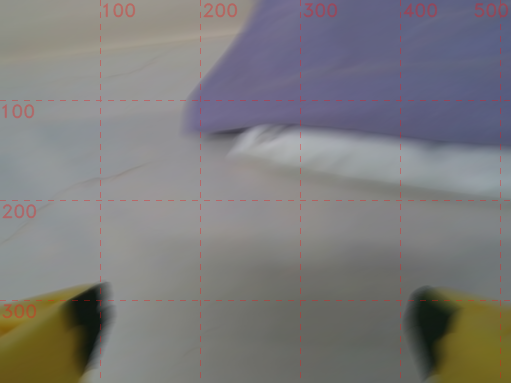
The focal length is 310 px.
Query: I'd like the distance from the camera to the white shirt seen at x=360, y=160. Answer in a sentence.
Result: From the lens, the white shirt seen at x=360, y=160 is about 19.9 centimetres away.
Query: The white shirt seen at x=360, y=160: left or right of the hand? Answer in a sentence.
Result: Compared with the jaws, the white shirt seen at x=360, y=160 is off to the right.
